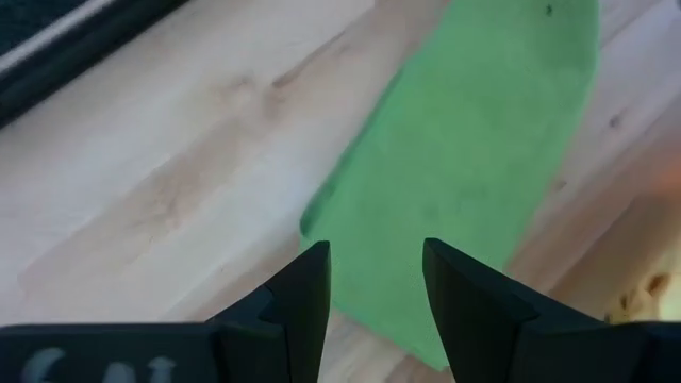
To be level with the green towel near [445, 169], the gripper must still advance 16.9 centimetres.
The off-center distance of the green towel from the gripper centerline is 7.0 centimetres right.
